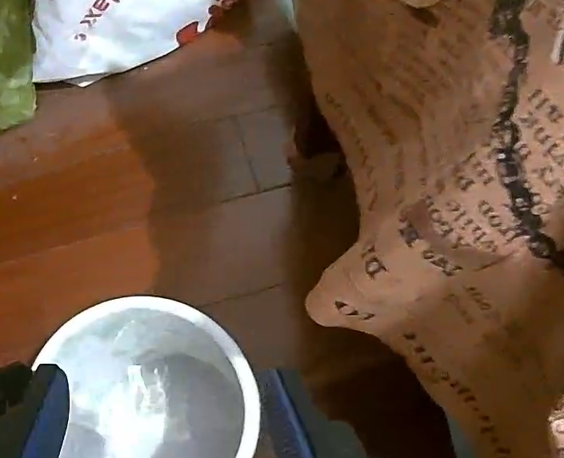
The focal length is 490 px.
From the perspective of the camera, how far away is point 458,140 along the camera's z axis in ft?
0.595

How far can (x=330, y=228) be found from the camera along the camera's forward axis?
0.606m

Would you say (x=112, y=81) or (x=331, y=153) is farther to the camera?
(x=112, y=81)

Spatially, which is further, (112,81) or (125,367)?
(112,81)

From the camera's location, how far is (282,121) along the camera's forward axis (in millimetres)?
668

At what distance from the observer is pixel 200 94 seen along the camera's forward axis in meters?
0.683

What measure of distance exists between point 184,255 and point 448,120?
435 millimetres

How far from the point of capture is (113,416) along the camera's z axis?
47.5 cm

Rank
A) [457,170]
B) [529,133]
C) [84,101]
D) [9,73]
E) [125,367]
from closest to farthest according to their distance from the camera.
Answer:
1. [529,133]
2. [457,170]
3. [125,367]
4. [9,73]
5. [84,101]

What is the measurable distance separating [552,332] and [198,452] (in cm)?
40.1

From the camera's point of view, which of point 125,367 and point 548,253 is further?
point 125,367

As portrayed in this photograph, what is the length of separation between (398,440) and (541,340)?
1.253ft

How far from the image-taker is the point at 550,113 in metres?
0.142

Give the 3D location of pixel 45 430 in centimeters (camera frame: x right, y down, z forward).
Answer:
(-4.7, 4.2, 8.6)

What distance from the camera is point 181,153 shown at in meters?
0.640

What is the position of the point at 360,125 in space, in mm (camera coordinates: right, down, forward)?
(52, -66, 313)

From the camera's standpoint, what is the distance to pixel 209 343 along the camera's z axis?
1.245ft

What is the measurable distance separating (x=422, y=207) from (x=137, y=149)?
1.732 ft

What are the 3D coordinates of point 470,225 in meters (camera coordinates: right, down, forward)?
(0.069, -0.002, 0.171)

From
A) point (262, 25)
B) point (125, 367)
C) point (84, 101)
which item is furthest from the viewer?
point (262, 25)

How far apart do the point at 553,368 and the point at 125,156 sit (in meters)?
0.585

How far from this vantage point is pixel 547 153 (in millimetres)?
147

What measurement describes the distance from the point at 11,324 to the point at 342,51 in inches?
19.41
